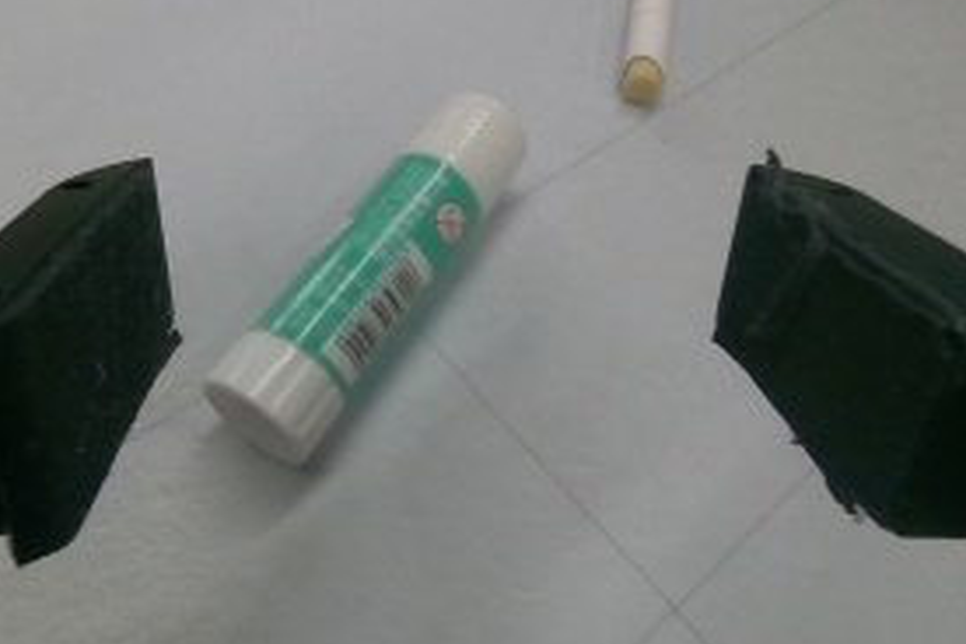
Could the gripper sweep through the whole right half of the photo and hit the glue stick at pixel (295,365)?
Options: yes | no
no
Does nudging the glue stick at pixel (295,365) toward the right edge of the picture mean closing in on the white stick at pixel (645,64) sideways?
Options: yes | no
yes
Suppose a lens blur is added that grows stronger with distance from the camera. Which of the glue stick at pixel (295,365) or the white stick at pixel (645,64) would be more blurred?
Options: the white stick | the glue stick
the white stick
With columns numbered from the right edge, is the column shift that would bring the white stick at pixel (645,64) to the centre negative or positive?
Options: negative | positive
positive
